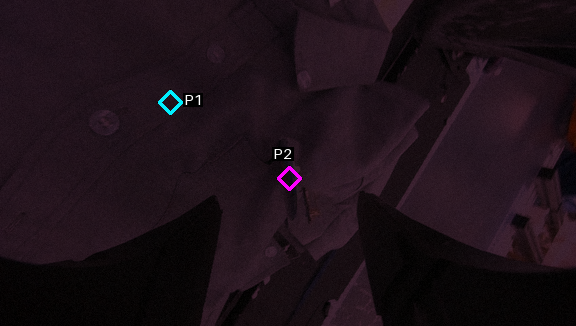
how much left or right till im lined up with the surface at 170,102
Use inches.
About 2.8 in to the left.

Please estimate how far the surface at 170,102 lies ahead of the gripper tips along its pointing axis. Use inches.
Roughly 2.1 in.

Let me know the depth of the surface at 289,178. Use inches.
6.0 in or so.

